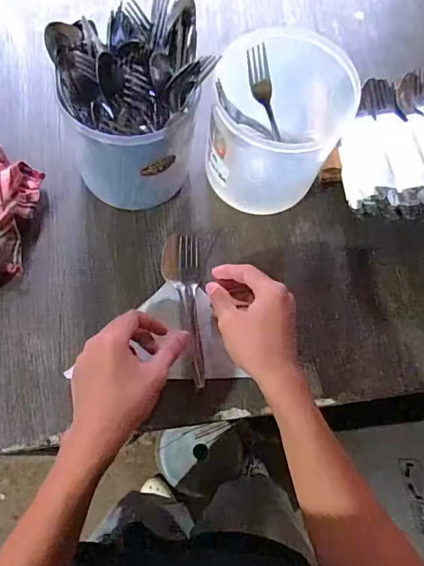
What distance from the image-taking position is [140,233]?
1.734ft

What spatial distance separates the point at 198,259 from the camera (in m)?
0.526

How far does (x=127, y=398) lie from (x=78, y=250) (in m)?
0.210

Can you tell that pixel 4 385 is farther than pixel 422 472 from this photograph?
No

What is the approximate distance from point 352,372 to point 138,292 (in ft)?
0.846

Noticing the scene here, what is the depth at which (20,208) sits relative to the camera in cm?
49.7

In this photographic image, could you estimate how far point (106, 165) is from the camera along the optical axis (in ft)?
1.685

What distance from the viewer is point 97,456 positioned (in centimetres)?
36.0

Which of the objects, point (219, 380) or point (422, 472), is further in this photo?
point (422, 472)

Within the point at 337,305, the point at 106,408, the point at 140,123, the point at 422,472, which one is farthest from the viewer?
the point at 422,472

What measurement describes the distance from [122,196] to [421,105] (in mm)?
377

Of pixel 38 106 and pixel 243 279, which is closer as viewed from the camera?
pixel 243 279

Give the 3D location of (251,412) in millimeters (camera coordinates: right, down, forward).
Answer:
(42, 138, 471)

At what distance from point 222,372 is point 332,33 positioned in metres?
0.510

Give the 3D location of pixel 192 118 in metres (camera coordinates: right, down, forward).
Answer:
(-0.022, -0.165, 0.464)

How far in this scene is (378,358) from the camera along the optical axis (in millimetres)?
515

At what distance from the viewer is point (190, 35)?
1.432 feet

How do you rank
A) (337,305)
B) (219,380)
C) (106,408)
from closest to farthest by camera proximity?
(106,408), (219,380), (337,305)

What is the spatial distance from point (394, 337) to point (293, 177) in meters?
0.219

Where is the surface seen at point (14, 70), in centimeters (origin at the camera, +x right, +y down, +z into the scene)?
(-26.5, -28.1, 60.0)

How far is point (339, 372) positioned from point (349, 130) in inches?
11.19

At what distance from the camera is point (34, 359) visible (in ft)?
1.529

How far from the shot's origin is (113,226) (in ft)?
1.737
